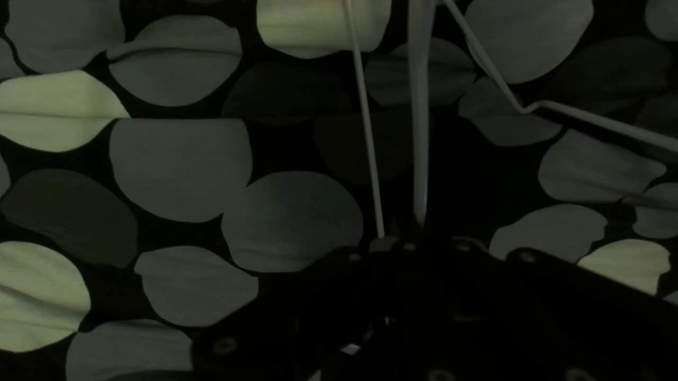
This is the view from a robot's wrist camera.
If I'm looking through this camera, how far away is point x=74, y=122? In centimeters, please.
26.1 centimeters
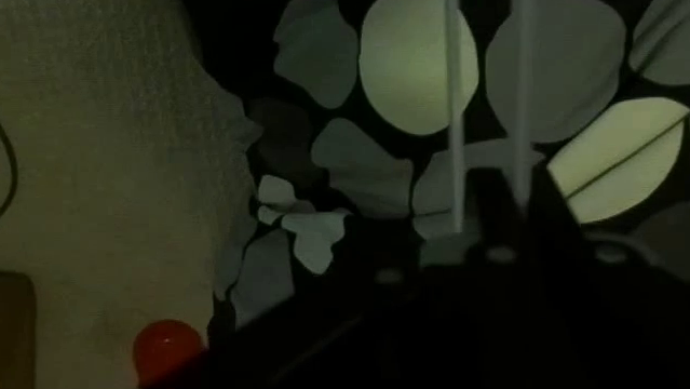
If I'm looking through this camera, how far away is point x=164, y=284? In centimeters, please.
133.6 centimeters
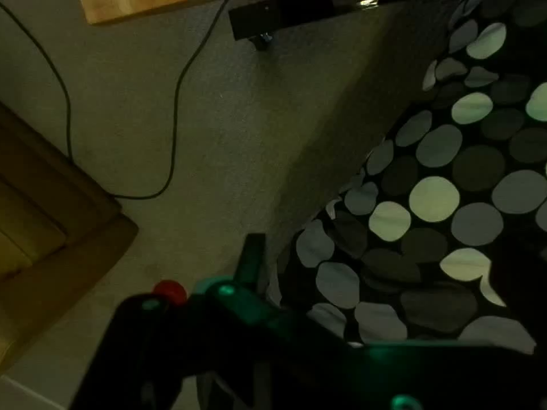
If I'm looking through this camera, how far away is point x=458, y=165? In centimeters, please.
45.3 centimeters
